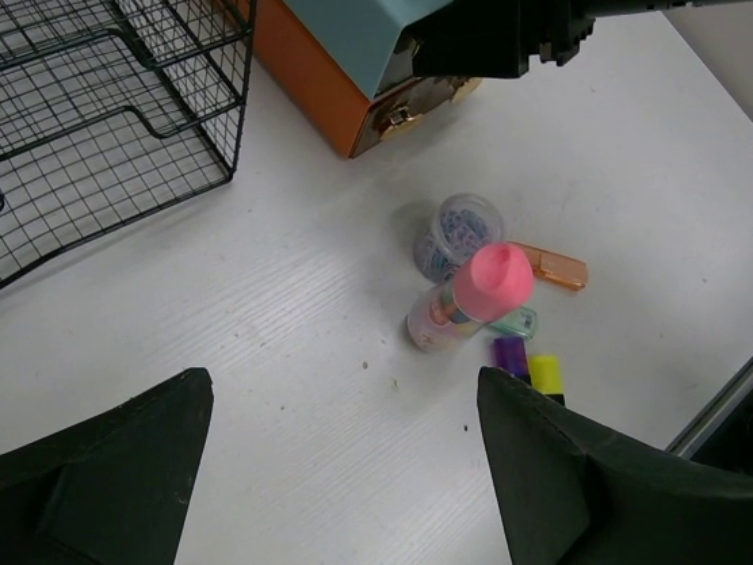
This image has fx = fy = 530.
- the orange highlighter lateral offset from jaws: 185 mm to the right
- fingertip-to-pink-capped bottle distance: 182 mm
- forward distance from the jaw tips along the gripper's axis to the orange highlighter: 245 mm
